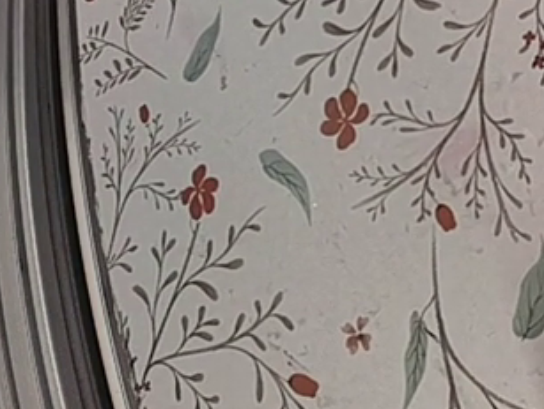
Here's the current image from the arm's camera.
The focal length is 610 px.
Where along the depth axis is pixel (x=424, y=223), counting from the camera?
~17.3 cm.
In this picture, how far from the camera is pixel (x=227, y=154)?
~21.8 cm.
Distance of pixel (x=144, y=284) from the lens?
~23.4 cm.
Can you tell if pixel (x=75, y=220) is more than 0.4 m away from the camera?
No.
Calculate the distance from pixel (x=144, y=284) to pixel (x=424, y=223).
~11.5 cm.
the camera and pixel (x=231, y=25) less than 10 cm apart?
No.
